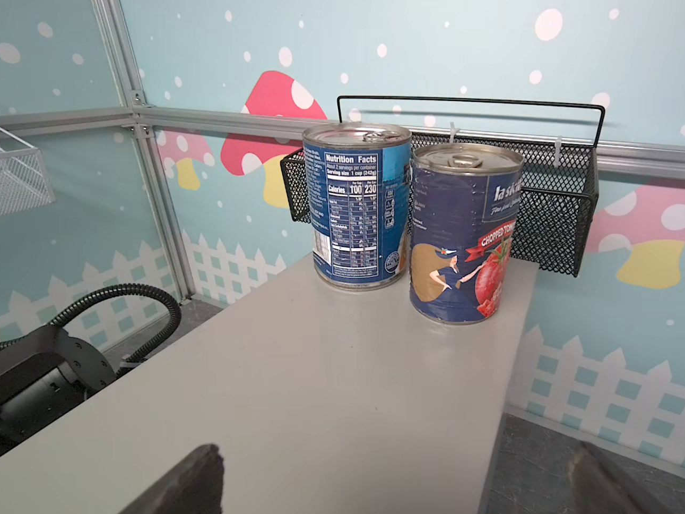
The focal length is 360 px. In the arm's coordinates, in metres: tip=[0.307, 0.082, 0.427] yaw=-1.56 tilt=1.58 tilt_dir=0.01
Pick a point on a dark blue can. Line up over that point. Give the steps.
Dark blue can: pixel (466, 179)
Where the gripper would land: below the image
Offset right in the image ≈ 0.044 m
Offset up in the image ≈ 0.150 m
Image right, in the arm's axes = (cos(yaw), sin(yaw)) = (cos(-1.56), sin(-1.56)) = (0.011, -1.000)
Image up, in the arm's axes = (-sin(yaw), cos(yaw)) = (1.000, 0.011)
Move = offset right × image right + offset up × image up = 0.044 × (0.011, -1.000) + 0.150 × (1.000, 0.011) = (0.150, -0.042) m
Goal = tip + move = (0.307, 0.082) + (0.150, -0.042) = (0.457, 0.040) m
Distance to move = √(0.150² + (-0.042)²) = 0.156 m
Lined up to begin with (within 0.02 m)? 0.156 ≥ 0.02, so no
